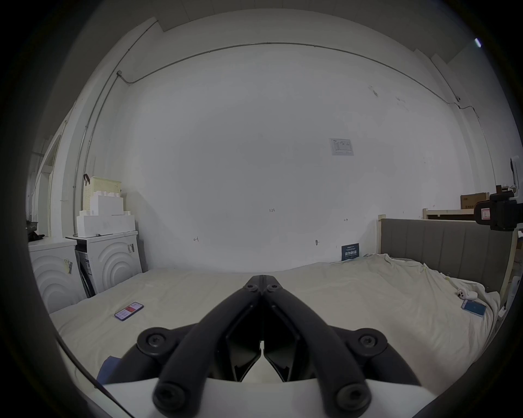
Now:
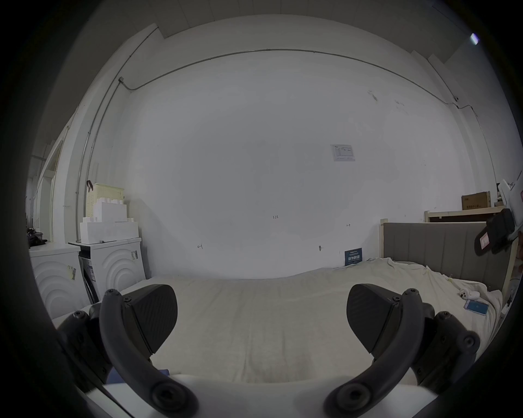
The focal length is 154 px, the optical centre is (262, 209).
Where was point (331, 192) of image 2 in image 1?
[329, 187]
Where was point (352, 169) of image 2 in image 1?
[350, 164]
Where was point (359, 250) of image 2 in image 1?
[356, 245]
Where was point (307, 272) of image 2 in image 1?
[303, 266]
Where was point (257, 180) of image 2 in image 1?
[254, 172]
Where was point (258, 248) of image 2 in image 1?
[254, 242]
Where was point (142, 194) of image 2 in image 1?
[139, 187]
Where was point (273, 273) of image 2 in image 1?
[269, 267]
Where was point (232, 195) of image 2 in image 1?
[229, 188]
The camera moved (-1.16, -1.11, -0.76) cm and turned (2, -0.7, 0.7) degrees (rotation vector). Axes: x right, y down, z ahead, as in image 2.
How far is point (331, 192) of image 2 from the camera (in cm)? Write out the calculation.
Match in image 1: (329, 187)
Lens distortion: too large to triangulate
Depth: about 119.3 cm
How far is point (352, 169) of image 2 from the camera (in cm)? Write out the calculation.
Match in image 1: (350, 164)
Lens distortion: too large to triangulate
Depth: about 119.6 cm
